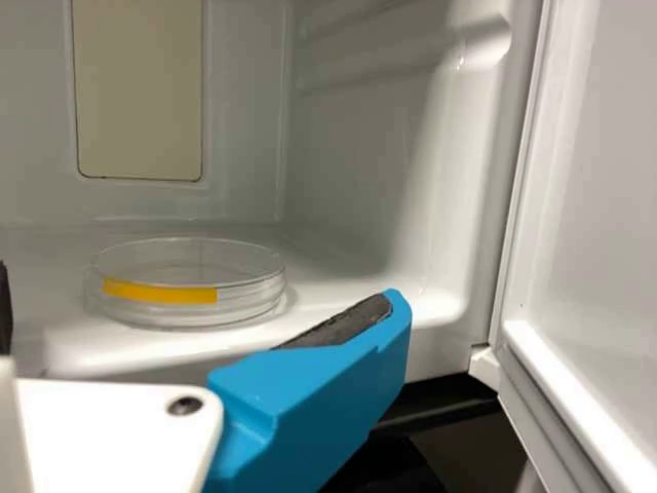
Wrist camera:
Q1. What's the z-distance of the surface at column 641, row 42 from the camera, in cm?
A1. 13.2 centimeters

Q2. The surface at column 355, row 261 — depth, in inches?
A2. 12.5 inches

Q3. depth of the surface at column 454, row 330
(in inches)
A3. 9.2 inches

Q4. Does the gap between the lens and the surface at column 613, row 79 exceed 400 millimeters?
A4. no

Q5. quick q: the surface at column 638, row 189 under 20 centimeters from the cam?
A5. yes

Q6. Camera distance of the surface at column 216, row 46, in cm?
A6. 40.2 centimeters

